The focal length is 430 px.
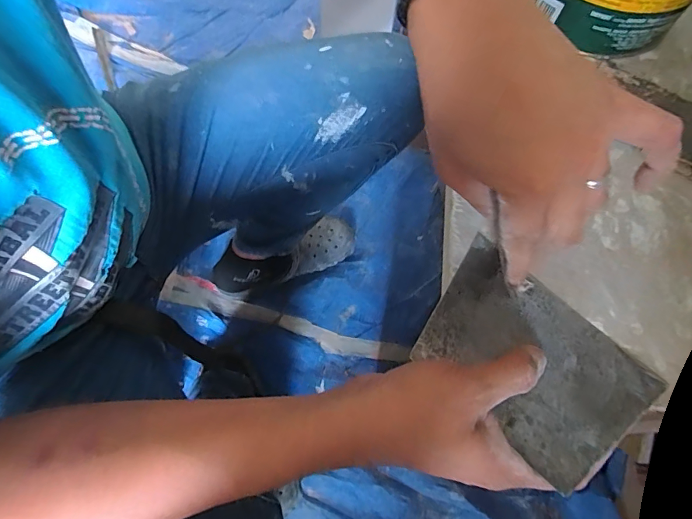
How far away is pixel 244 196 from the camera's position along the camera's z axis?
48.8 cm

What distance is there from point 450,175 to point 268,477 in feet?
0.64

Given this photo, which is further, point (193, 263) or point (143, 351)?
point (193, 263)

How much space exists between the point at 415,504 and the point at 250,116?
0.64 metres

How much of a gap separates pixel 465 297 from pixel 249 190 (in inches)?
11.75

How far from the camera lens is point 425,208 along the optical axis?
34.76 inches

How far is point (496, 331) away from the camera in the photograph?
0.881ft

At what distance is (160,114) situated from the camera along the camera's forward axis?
444 mm

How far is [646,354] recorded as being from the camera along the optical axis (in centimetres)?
27.1

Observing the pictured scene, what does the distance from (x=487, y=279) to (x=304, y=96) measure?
273 millimetres

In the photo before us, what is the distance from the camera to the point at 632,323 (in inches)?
10.98

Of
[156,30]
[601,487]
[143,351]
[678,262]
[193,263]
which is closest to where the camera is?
[678,262]

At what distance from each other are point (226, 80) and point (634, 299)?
41.3cm

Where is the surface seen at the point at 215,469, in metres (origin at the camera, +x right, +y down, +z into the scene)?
(-0.073, 0.118, 0.239)

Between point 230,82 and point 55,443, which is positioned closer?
point 55,443

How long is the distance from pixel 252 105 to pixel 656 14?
356 mm

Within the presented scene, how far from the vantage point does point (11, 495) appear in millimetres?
233

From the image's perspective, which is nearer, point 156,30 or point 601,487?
point 601,487

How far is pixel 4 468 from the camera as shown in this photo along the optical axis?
24.3cm

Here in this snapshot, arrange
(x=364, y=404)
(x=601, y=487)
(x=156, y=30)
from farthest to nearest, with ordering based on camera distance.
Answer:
1. (x=156, y=30)
2. (x=601, y=487)
3. (x=364, y=404)

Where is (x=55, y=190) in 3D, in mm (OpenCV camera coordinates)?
(-180, -43, 264)

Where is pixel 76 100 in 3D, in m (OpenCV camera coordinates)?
(-0.164, -0.096, 0.258)

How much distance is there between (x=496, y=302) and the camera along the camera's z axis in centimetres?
27.7
